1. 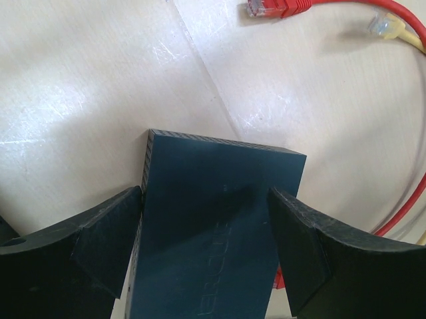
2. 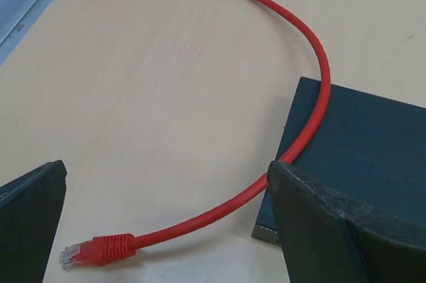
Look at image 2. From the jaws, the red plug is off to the left as seen in the photo.
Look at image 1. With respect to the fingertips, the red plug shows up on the right side of the frame.
